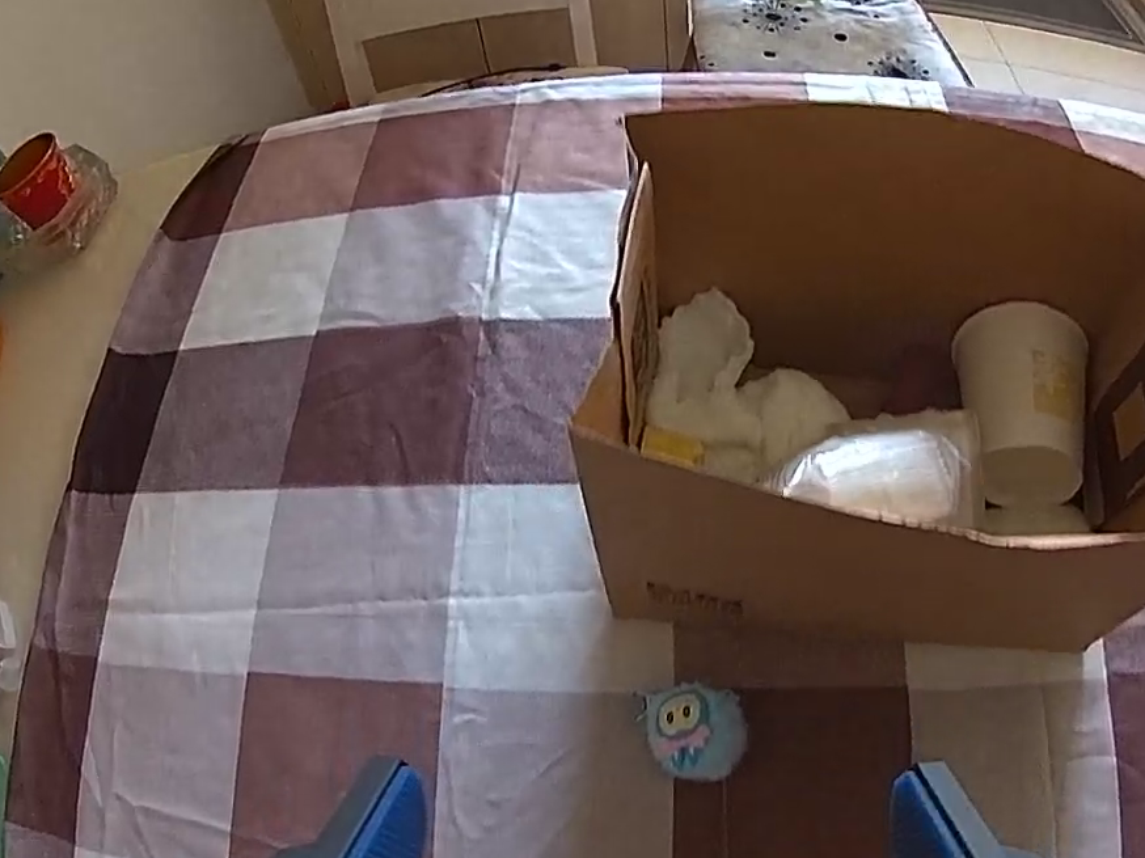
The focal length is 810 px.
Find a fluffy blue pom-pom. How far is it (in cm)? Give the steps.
Position in the image: (696, 731)
Opposite edges: (645, 732), (747, 732)
Size in pixels = 747 - 645 = 102 px
True size ≈ 4.3 cm
Depth = focal length × true size / size in pixels = 810 × 4.3 / 102 = 34.1 cm
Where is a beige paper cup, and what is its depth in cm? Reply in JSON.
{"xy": [1023, 334], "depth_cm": 34.9}
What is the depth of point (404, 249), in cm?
44.3
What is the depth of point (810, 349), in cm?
39.9
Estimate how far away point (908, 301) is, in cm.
36.5
